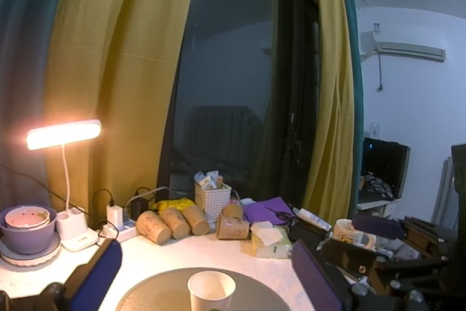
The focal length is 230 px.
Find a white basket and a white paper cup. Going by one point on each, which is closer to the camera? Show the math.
White basket: pixel (211, 201), depth ≈ 73.4 cm
White paper cup: pixel (211, 289), depth ≈ 34.9 cm
Compare the depths: 34.9 < 73.4
Closer to the camera: white paper cup
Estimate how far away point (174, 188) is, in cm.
84.6
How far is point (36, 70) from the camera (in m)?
0.36
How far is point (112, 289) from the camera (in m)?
0.38
